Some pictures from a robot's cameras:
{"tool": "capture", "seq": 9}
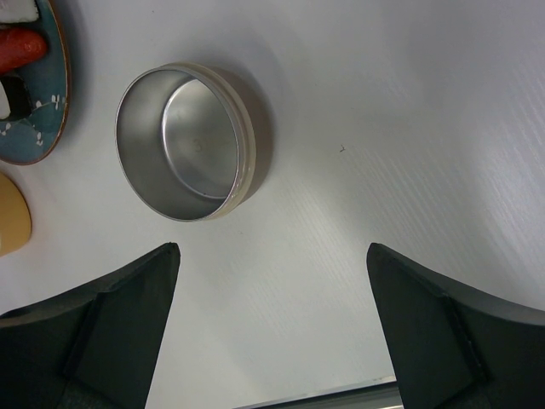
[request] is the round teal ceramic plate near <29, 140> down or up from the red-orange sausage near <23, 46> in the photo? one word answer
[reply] down
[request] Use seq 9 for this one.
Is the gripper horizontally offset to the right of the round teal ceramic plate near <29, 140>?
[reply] yes
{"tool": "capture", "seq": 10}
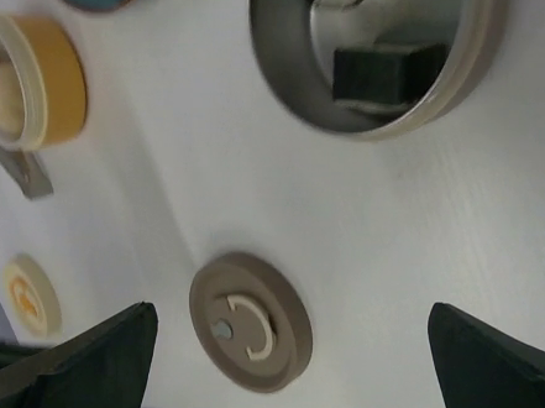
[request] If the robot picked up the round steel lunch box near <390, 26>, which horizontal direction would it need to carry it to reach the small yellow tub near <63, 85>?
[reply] left
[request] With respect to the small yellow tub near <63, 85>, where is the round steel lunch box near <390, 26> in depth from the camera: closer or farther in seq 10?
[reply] closer
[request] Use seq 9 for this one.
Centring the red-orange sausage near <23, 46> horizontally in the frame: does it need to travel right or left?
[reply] right
